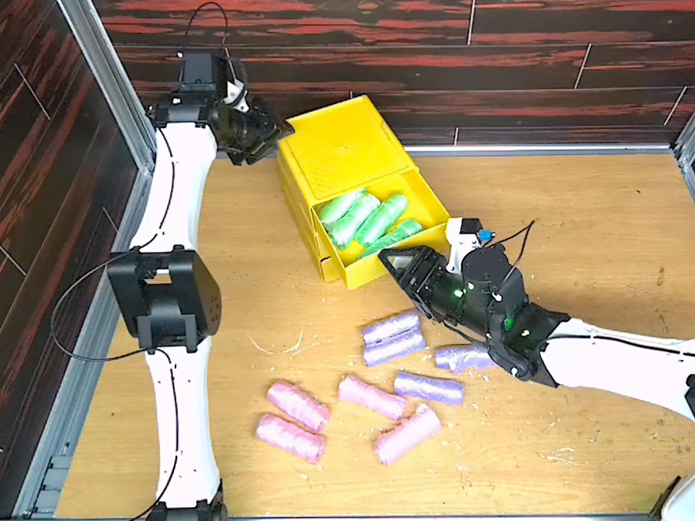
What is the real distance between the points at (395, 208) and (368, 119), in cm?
18.5
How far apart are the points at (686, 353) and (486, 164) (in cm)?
72.3
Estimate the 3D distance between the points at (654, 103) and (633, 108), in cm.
4.2
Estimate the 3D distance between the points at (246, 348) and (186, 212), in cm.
40.0
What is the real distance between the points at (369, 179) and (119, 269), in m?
0.412
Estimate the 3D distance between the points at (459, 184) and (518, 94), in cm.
21.8
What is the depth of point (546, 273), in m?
1.042
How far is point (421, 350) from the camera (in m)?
0.932
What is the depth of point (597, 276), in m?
1.038
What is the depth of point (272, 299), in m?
1.014
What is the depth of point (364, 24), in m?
0.999
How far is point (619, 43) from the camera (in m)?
1.050
